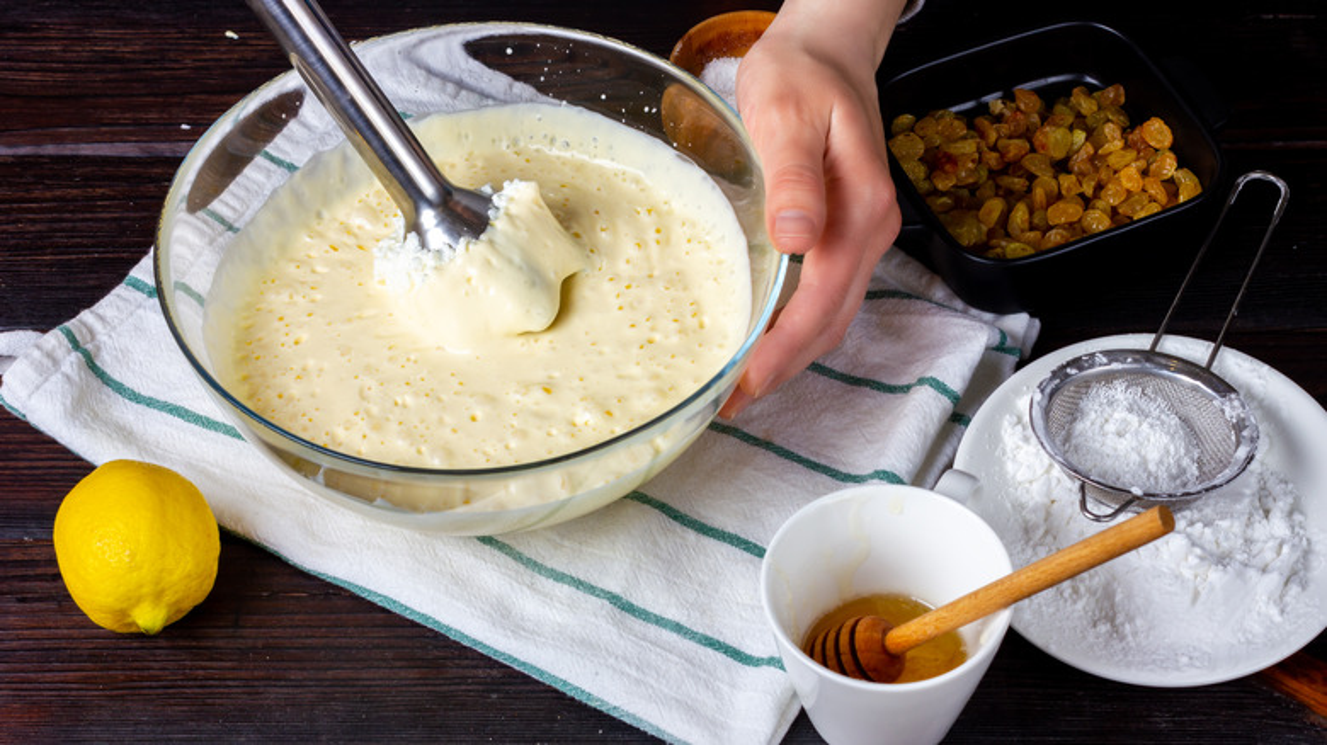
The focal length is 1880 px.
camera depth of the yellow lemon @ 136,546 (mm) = 708
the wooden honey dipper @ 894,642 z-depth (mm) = 674
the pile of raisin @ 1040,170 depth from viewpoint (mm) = 866
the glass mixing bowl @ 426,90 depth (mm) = 837
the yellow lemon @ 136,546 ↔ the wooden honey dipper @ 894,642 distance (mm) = 285
